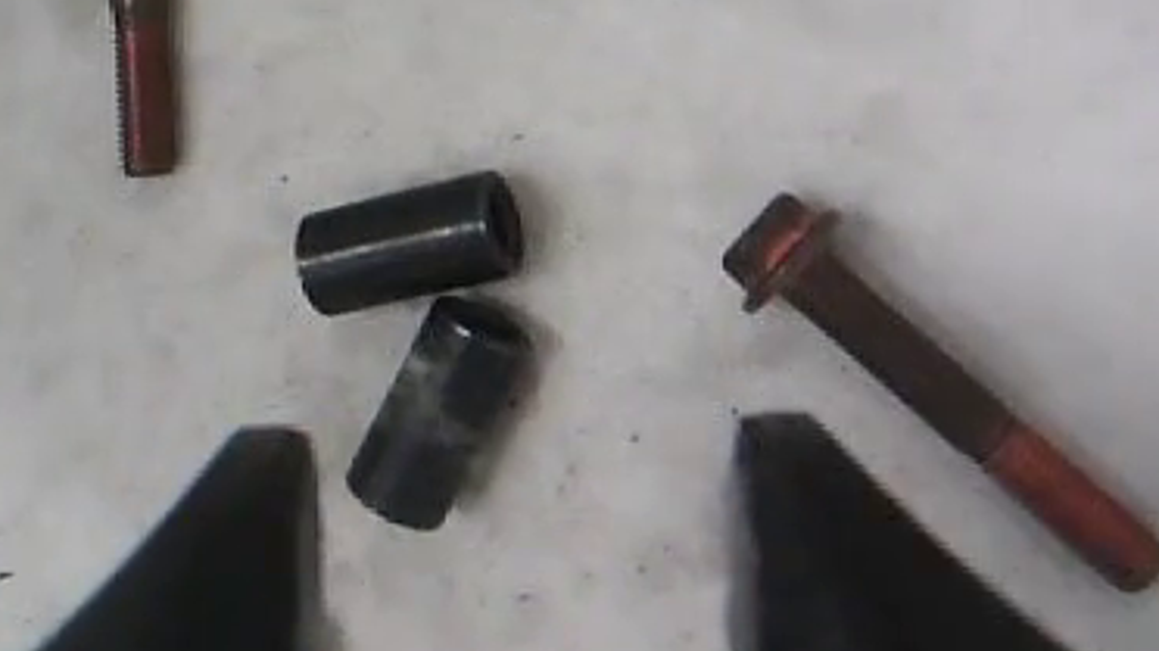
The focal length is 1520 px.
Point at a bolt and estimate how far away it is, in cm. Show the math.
Position in the image: (780, 260)
Edge pixels: (753, 225), (1119, 587)
Apparent size = √((1119 - 753)² + (587 - 225)²) = 515 px
Actual size ≈ 7.3 cm
Distance = focal length · actual size / apparent size = 1520 · 7.3 / 515 = 21.5 cm
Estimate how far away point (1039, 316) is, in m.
0.229
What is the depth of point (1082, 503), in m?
0.220
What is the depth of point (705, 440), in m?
0.244
